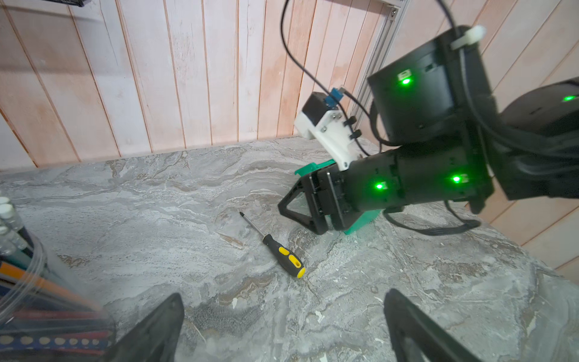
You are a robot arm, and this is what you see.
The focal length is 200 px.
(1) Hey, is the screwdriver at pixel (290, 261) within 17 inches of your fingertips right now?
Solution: Yes
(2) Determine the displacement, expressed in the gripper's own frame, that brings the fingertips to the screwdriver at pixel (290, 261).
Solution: Right by 0.3 inches, down by 5.9 inches and forward by 6.2 inches
